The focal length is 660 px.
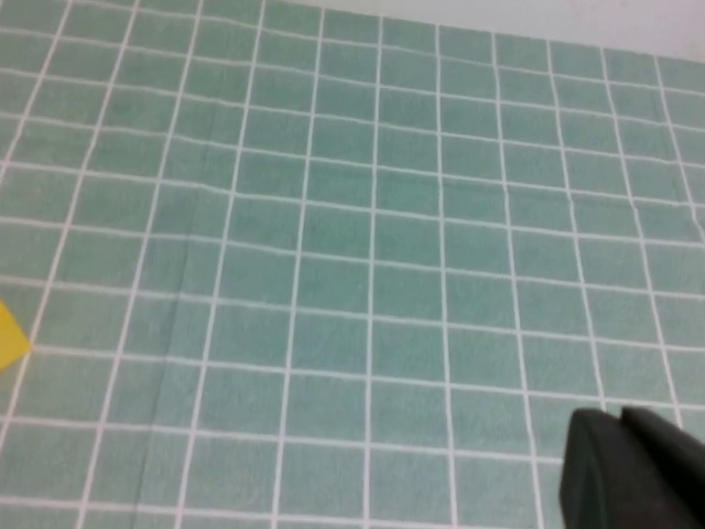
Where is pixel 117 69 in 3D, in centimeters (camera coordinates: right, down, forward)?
(-16.2, -14.5, 48.1)

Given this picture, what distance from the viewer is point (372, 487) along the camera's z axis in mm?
359

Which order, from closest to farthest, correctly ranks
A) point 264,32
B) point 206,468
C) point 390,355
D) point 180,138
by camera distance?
point 206,468, point 390,355, point 180,138, point 264,32

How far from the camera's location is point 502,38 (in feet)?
1.854

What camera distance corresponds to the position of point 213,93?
0.484 m

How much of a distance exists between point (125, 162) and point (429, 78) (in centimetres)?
24.2

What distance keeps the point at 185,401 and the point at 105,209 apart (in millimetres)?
138

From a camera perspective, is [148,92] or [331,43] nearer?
[148,92]

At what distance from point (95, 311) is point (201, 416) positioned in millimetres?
89

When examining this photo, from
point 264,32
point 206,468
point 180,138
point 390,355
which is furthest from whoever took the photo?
point 264,32

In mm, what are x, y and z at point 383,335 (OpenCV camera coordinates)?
(25, 39, 407)

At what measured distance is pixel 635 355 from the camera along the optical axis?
0.427m

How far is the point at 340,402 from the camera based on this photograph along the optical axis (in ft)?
1.248

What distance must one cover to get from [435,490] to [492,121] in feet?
0.941

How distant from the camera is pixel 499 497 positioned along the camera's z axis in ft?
1.204

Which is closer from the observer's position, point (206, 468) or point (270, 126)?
point (206, 468)

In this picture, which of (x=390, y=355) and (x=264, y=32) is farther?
(x=264, y=32)

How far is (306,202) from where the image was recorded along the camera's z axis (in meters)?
0.449

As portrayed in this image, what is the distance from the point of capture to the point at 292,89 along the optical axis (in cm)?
49.8

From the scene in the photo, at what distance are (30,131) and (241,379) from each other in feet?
0.731

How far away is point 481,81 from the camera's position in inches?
21.08

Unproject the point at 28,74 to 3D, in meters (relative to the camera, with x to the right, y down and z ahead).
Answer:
(-0.219, -0.138, 0.466)

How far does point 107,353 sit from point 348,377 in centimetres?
13.7
